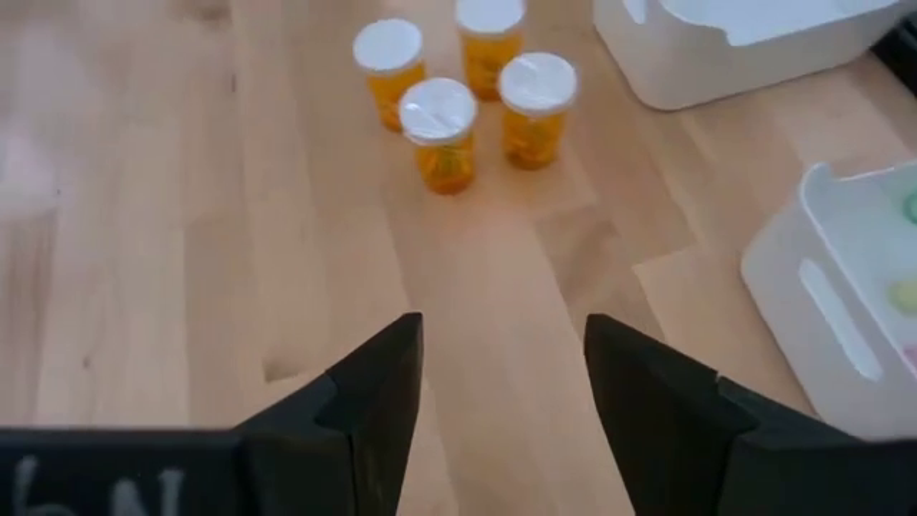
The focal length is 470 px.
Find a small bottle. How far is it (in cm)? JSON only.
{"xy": [437, 109], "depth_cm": 26.4}
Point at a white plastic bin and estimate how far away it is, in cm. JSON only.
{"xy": [702, 50], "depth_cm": 28.2}
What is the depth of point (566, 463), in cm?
24.3
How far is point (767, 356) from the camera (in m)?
0.259
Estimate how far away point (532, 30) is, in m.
0.377
